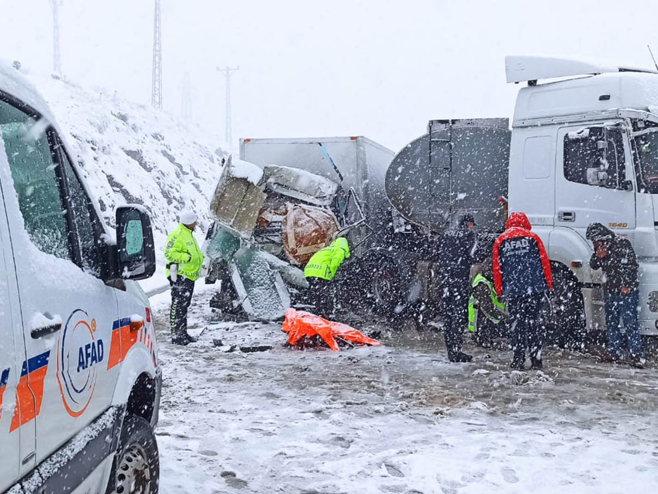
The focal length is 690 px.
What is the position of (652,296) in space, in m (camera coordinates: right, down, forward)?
(3.15, 0.49, 6.63)

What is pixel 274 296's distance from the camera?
374 inches

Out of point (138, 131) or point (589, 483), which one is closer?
point (589, 483)

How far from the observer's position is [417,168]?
890 cm

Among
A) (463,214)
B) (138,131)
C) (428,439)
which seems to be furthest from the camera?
(138,131)

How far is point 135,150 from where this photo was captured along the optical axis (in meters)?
28.9

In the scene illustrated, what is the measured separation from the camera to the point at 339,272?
9.66 m

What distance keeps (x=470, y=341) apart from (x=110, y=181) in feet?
60.7

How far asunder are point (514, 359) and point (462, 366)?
1.78ft

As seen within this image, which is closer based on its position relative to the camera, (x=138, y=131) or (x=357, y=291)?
(x=357, y=291)

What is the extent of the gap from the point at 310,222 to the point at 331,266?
1272 millimetres

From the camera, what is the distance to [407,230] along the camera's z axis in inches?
366

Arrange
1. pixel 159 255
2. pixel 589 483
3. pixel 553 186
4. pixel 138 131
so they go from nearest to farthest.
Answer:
pixel 589 483 → pixel 553 186 → pixel 159 255 → pixel 138 131

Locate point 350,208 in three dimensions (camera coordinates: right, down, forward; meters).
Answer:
(0.31, -0.54, 9.81)

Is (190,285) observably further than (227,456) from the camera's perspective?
Yes

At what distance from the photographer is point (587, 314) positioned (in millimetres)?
7064

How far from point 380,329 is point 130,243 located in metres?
6.89

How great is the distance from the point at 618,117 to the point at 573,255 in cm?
145

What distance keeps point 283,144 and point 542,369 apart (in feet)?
17.7

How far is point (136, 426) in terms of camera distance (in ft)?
10.0

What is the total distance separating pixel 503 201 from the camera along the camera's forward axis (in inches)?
326

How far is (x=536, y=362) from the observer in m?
6.77

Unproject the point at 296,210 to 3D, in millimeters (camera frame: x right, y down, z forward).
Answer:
(-449, -506, 9564)
